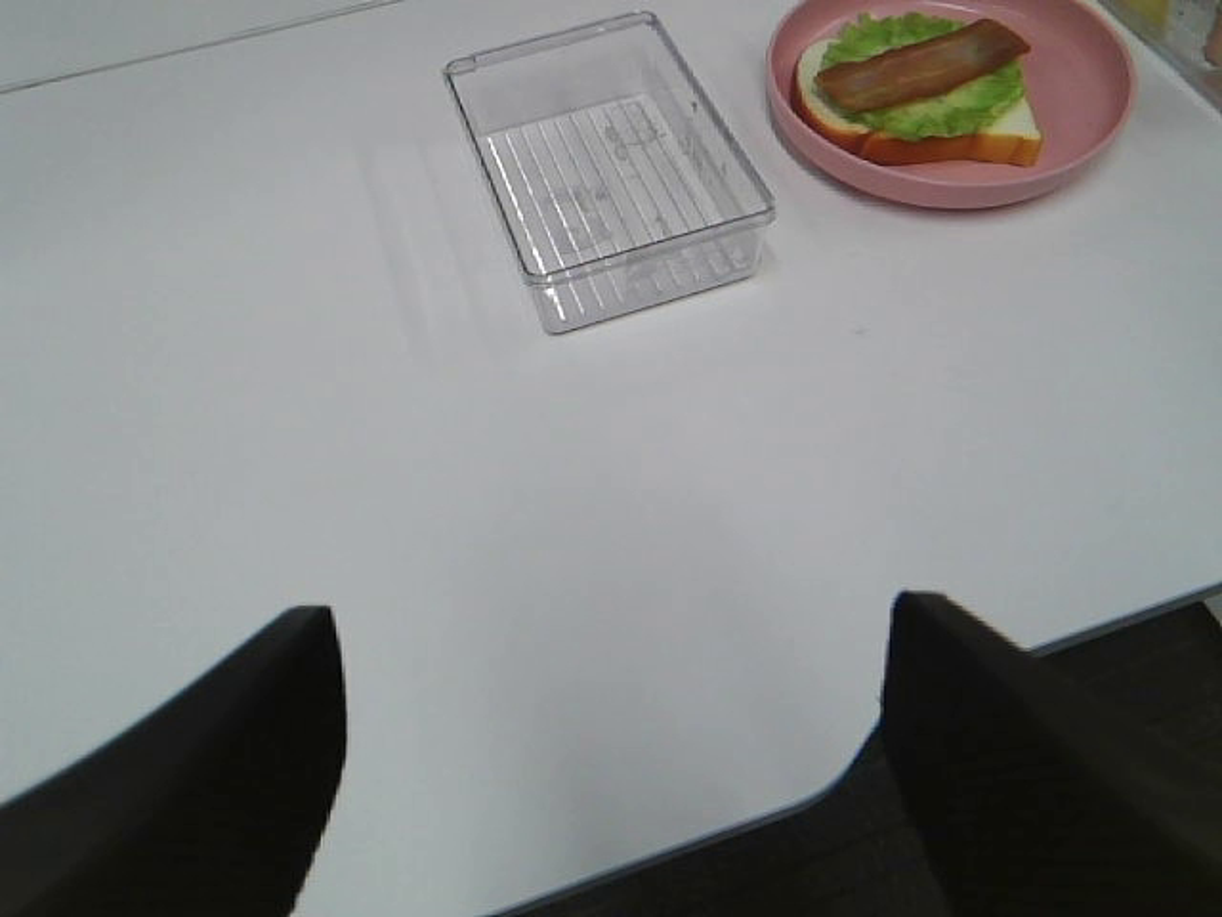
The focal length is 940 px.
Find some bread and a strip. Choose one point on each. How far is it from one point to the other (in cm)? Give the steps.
Bread: pixel (1012, 142), depth ≈ 53.3 cm
Strip: pixel (927, 67), depth ≈ 55.0 cm
Difference across the image ≈ 6.4 cm
Depth difference = 55.0 − 53.3 = 1.7 cm
Distance = √(difference across the image² + depth difference²) = √(6.4² + 1.7²) = 6.6 cm
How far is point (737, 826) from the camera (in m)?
0.35
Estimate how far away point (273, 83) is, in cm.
63.6
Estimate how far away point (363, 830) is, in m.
0.36
